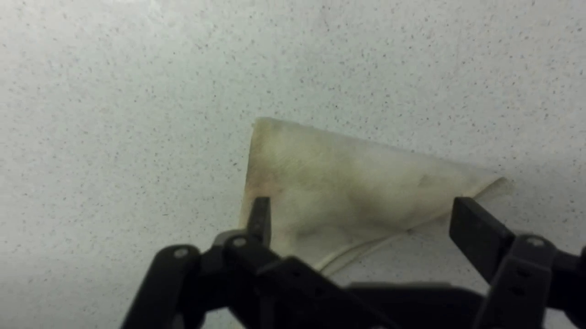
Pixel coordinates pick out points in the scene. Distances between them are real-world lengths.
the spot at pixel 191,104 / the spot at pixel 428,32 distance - 0.19 m
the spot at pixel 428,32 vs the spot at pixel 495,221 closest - the spot at pixel 495,221
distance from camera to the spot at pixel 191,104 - 0.27 m
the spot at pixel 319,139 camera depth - 0.26 m
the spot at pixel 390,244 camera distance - 0.29 m
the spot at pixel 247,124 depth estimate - 0.27 m
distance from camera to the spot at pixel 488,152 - 0.27 m
